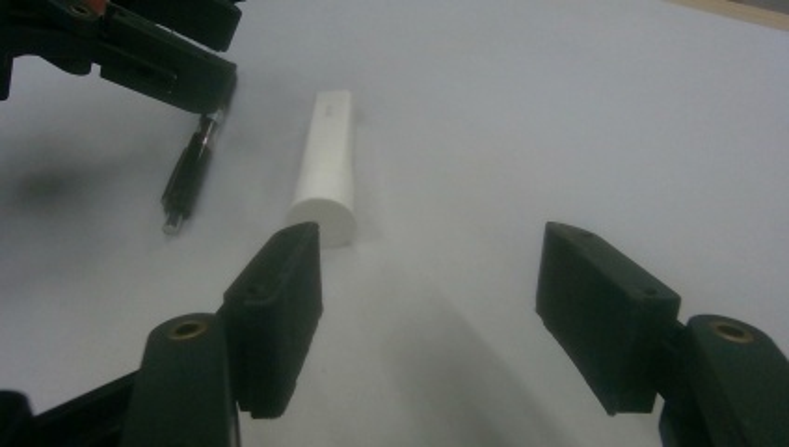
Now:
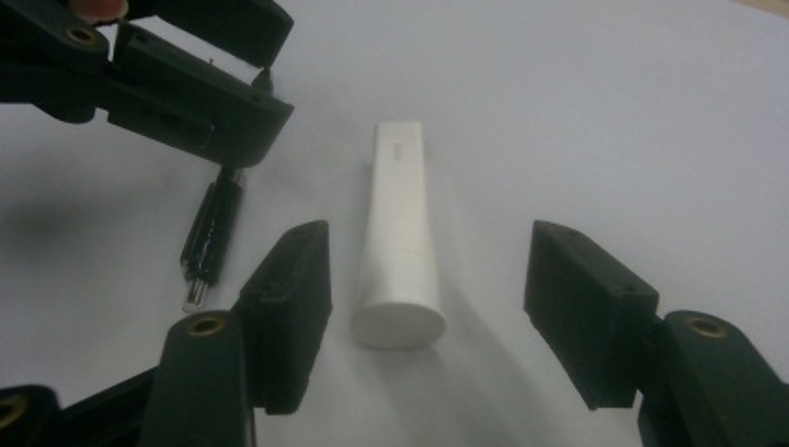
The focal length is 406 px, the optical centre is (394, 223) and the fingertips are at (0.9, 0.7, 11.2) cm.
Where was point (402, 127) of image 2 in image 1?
[335, 94]
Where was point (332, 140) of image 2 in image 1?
[284, 114]
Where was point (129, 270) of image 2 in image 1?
[120, 212]
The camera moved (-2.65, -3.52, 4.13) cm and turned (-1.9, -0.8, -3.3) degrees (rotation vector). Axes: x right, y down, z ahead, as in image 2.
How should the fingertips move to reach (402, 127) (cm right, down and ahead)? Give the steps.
Same point in image 1: (335, 94)
Lens distortion: small
Without the rotation = (335, 94) rotated by (1.9, 0.8, 3.3) degrees = (348, 76)
Shift in x = 348 − 402 = -54 px
Pixels from centre = 348 − 394 = -46 px
Depth = (focal length × move right − pixels from centre × move ahead) / shift = (406 × (-2.65) − (-46) × 4.13) / (-54) = (-1075.9 − (-189.98)) / (-54) = -885.92 / (-54) = 16.4 cm
Right of the camera = (x − centre x) × depth / focal length = (402 − 394) × 16.4 / 406 = 0.3 cm
Down from the camera = (y − centre y) × depth / focal length = (127 − 223) × 16.4 / 406 = -3.9 cm
From the fingertips = (right, down, depth) − fingertips = (0.3, -3.9, 16.4) − (0.9, 0.7, 11.2) = (-0.6, -4.6, 5.2) cm
Between the fingers? no
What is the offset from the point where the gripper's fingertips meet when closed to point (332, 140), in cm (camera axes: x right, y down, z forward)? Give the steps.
Same point in image 1: (284, 114)
Lens distortion: small
Without the rotation = (284, 114) rotated by (1.9, 0.8, 3.3) degrees = (296, 94)
Shift in y = 94 − 140 = -46 px
Pixels from centre = 94 − 223 = -129 px
Depth = (focal length × move down − pixels from centre × move ahead) / shift = (406 × (-3.52) − (-129) × 4.13) / (-46) = (-1429.12 − (-532.77)) / (-46) = -896.35 / (-46) = 19.5 cm
Right of the camera = (x − centre x) × depth / focal length = (332 − 394) × 19.5 / 406 = -3.0 cm
Down from the camera = (y − centre y) × depth / focal length = (140 − 223) × 19.5 / 406 = -4.0 cm
From the fingertips = (right, down, depth) − fingertips = (-3.0, -4.0, 19.5) − (0.9, 0.7, 11.2) = (-3.9, -4.7, 8.3) cm
Between the fingers? no
